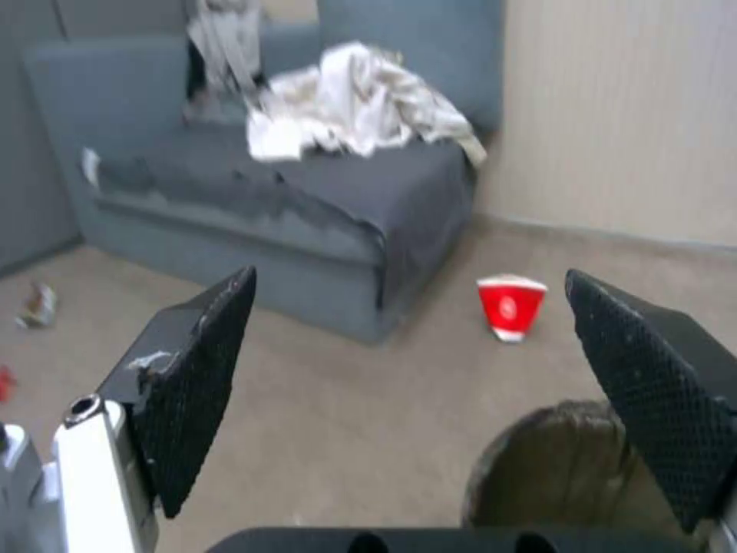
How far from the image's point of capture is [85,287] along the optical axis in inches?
47.38

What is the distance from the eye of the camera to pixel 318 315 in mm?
933

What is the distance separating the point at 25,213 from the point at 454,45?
1563mm

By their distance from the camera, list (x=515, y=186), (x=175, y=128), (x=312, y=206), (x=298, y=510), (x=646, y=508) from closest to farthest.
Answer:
1. (x=646, y=508)
2. (x=298, y=510)
3. (x=312, y=206)
4. (x=515, y=186)
5. (x=175, y=128)

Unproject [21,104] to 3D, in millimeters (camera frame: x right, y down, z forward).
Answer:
(-1192, -454, 1289)

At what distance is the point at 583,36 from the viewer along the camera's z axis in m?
1.11

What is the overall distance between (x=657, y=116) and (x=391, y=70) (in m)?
0.79

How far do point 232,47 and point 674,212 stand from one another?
1.62 metres

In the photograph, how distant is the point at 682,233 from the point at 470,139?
704mm

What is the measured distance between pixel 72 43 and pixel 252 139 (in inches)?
31.51

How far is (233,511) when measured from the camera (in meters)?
0.60

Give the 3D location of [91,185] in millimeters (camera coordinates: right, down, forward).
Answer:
(-955, -246, 1291)

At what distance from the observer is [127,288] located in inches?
46.69

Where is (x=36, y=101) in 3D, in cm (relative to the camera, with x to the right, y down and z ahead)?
(-116.1, -47.0, 130.9)

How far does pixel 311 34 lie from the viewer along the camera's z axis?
1.34 metres

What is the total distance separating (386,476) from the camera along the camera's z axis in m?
0.63

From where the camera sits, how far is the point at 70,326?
1031mm

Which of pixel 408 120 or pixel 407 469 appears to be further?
pixel 408 120

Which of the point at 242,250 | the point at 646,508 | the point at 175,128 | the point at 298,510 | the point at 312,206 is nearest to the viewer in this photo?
the point at 646,508

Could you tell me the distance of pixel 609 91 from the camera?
1.13 meters

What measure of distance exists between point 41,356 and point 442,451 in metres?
0.99

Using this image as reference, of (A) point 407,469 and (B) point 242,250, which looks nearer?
(A) point 407,469
